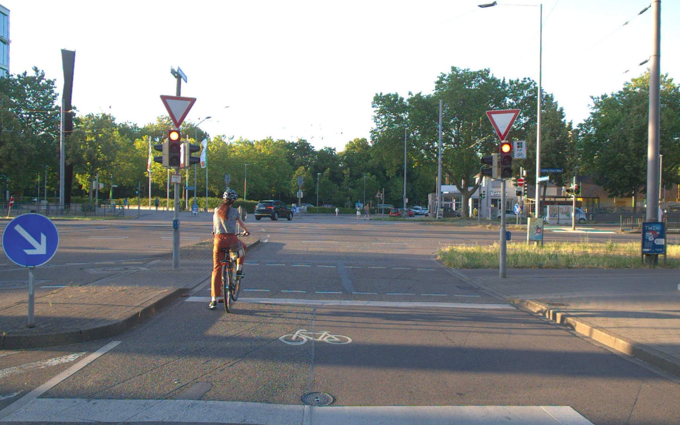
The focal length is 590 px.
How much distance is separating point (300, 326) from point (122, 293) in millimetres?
3372

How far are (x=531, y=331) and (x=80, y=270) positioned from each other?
428 inches

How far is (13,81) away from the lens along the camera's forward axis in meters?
71.0

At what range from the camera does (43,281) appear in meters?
12.3

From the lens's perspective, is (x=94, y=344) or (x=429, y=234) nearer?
(x=94, y=344)

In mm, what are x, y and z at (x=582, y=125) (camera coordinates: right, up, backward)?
(28810, 9800, -69493)

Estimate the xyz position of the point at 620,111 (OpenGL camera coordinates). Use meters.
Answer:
(32.70, 11.22, -67.99)

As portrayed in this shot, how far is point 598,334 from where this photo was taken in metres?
7.56

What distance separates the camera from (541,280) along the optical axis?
13.3m

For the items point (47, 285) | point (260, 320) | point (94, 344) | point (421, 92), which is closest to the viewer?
point (94, 344)

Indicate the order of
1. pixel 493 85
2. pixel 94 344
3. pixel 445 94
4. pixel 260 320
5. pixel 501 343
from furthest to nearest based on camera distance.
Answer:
pixel 493 85, pixel 445 94, pixel 260 320, pixel 501 343, pixel 94 344

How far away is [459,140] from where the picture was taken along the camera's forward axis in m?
68.8

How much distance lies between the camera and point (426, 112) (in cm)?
6463

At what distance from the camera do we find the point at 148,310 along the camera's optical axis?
8.21 m

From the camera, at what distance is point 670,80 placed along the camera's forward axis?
2788 inches

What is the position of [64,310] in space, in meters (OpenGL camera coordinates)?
(-3.58, -1.21, -7.70)

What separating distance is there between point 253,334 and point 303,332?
2.08ft

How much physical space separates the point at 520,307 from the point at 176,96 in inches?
354

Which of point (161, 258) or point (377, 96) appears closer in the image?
point (161, 258)

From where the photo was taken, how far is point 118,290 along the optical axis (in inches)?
383

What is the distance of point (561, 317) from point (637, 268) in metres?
8.87

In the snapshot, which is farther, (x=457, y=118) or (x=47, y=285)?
(x=457, y=118)

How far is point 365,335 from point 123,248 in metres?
15.2
